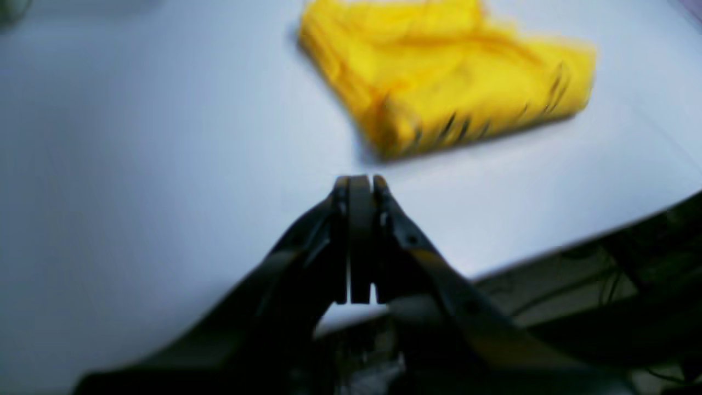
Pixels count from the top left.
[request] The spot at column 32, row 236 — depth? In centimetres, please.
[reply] 15.1
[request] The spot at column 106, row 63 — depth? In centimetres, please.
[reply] 22.8
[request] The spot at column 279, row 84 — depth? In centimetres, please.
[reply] 23.6
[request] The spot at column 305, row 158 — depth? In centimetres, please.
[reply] 20.0
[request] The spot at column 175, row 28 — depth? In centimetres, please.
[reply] 26.0
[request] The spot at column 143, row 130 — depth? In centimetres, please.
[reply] 19.7
